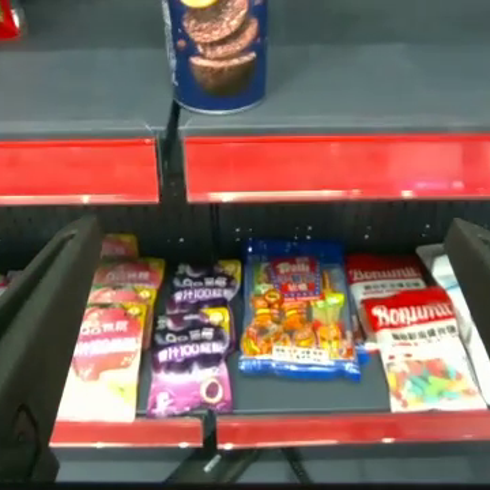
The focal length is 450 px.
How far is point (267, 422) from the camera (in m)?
0.572
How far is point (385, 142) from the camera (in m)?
0.274
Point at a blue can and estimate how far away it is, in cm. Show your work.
Pixel: (214, 27)
Edge pixels: (169, 57), (266, 57)
Size in the image = 266 − 169 = 97 px
True size ≈ 6.1 cm
Distance from the camera = focal length × true size / size in the image = 450 × 6.1 / 97 = 28.3 cm
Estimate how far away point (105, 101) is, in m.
0.310
